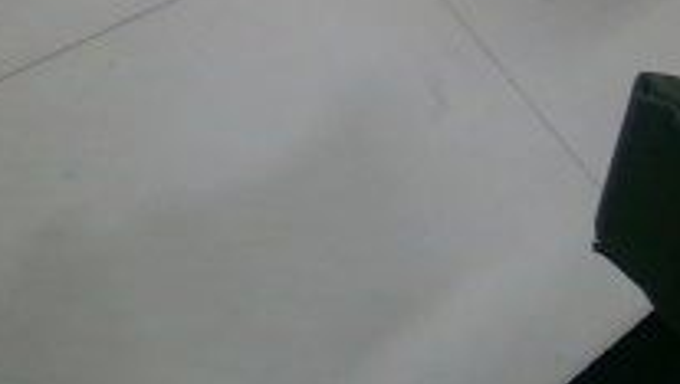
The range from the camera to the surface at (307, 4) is 15.7 cm.
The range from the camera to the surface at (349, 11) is 16.1 cm.
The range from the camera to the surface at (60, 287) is 11.7 cm.
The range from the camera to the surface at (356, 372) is 13.1 cm.
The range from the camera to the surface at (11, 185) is 12.0 cm.
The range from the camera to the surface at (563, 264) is 15.5 cm.
